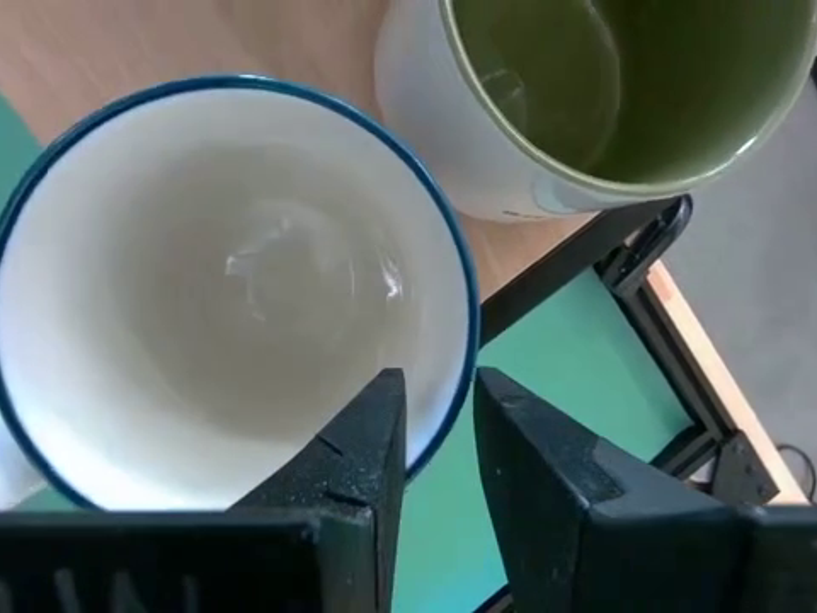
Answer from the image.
Pointing the fingers straight at the olive-green-inside mug @ (625, 85) calls for a shift of 7.5 cm to the right and 6.2 cm up.
Ignoring sideways offset, the olive-green-inside mug @ (625, 85) is ahead of the fingertips along the tool axis by 12.8 cm.
